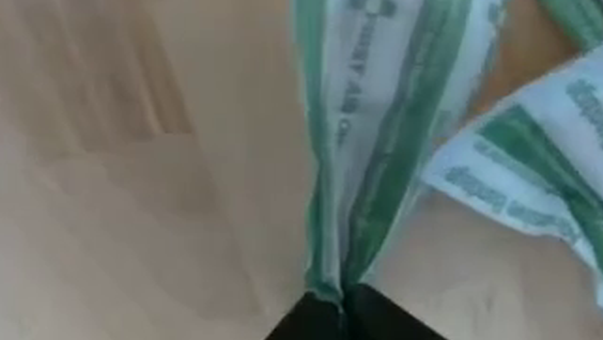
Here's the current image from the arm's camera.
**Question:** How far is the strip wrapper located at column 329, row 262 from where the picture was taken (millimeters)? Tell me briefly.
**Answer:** The strip wrapper located at column 329, row 262 sits about 103 mm away.

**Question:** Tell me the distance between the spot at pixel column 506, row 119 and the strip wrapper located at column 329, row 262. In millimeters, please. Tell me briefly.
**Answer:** About 37 mm apart.

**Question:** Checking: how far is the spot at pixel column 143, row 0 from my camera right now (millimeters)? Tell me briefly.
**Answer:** I'd estimate 86 mm.

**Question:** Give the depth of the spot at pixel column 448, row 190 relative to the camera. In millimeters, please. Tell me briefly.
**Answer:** The camera is 93 mm from the spot at pixel column 448, row 190.

